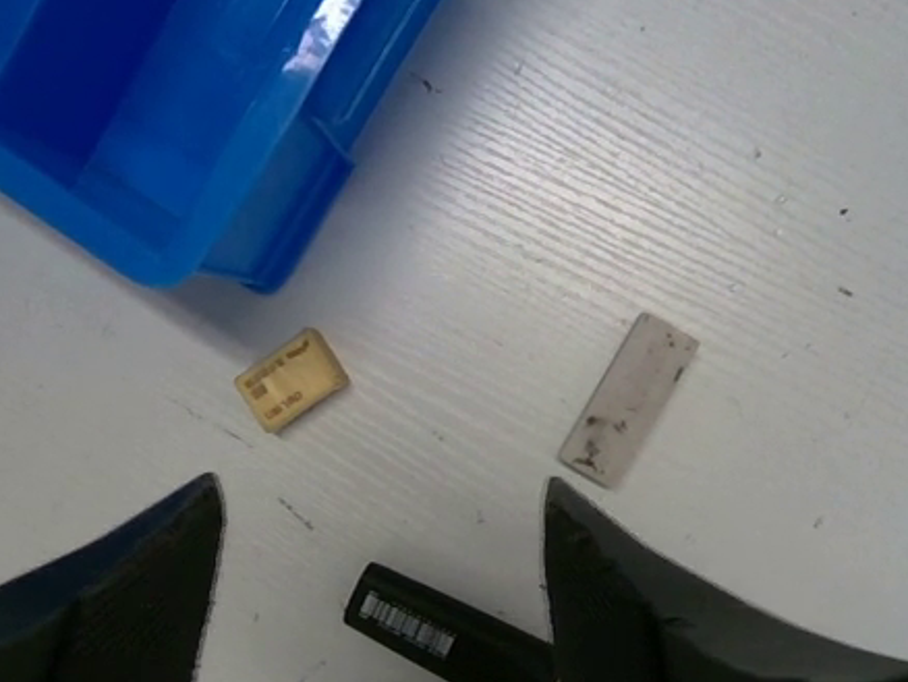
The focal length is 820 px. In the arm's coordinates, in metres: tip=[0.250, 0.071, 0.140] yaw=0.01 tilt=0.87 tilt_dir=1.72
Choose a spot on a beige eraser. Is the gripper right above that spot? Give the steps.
Beige eraser: at (282, 386)
Going straight down, the gripper lands at: (458, 442)
Error right in the image ≈ -0.058 m
Error up in the image ≈ 0.018 m
Image right, in the arm's axes = (cos(yaw), sin(yaw)) = (cos(0.01), sin(0.01)) = (1.000, 0.010)
Image up, in the arm's axes = (-sin(yaw), cos(yaw)) = (-0.010, 1.000)
Move = error right * image right + error up * image up = -0.058 * (1.000, 0.010) + 0.018 * (-0.010, 1.000) = (-0.058, 0.017) m
Target = tip + move = (0.250, 0.071) + (-0.058, 0.017) = (0.192, 0.088) m
Length of the move = sqrt((-0.058)^2 + 0.017^2) = 0.060 m
Lined up (within 0.02 m)? 0.060 >= 0.02, so no
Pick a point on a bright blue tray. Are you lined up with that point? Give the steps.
Bright blue tray: at (162, 69)
Going straight down, the gripper lands at: (458, 442)
Error right in the image ≈ -0.105 m
Error up in the image ≈ 0.129 m
Image right, in the arm's axes = (cos(yaw), sin(yaw)) = (cos(0.01), sin(0.01)) = (1.000, 0.010)
Image up, in the arm's axes = (-sin(yaw), cos(yaw)) = (-0.010, 1.000)
Move = error right * image right + error up * image up = -0.105 * (1.000, 0.010) + 0.129 * (-0.010, 1.000) = (-0.106, 0.128) m
Target = tip + move = (0.250, 0.071) + (-0.106, 0.128) = (0.144, 0.199) m
Length of the move = sqrt((-0.106)^2 + 0.128^2) = 0.166 m
Lined up (within 0.02 m)? 0.166 >= 0.02, so no
